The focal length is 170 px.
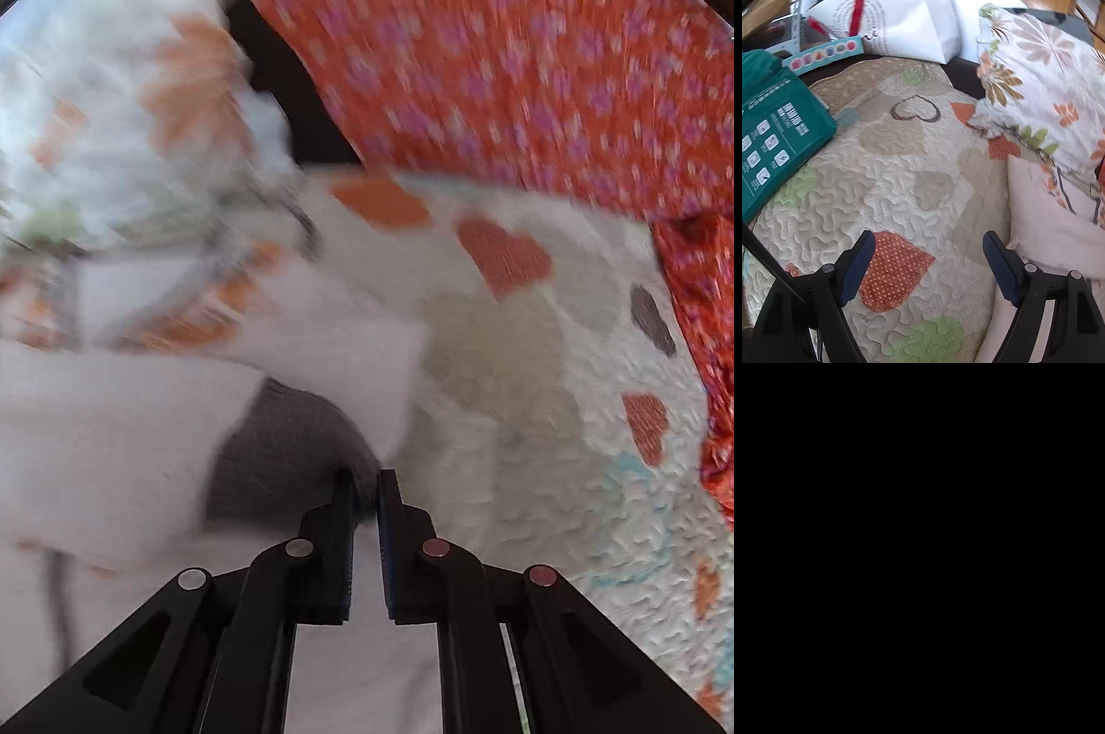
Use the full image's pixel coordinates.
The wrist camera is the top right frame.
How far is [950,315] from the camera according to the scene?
14.2 centimetres

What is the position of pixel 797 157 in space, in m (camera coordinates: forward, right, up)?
(0.198, -0.183, 0.036)

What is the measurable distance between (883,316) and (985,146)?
32.5cm

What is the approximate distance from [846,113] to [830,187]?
6.99 inches

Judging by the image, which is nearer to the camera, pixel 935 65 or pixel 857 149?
pixel 857 149

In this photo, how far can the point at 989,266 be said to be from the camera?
0.187m

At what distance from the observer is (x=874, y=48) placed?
1.145 ft

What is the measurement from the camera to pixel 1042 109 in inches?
11.53

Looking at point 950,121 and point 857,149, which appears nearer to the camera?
point 857,149

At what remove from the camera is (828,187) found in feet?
0.672

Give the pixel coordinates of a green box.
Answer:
(761, 151)

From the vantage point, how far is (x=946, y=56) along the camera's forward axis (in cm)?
40.9

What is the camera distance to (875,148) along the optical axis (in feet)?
0.857

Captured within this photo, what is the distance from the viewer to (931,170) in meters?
0.258

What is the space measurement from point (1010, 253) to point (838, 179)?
0.714ft

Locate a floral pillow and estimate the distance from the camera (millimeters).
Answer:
(1043,92), 285 millimeters

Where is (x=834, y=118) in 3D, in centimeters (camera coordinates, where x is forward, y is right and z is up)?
(28.6, -17.2, 12.3)

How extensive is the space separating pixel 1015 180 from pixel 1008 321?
0.229m

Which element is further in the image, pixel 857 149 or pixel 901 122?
pixel 901 122

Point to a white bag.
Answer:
(909, 28)

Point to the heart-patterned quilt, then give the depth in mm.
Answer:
(904, 173), 246 mm
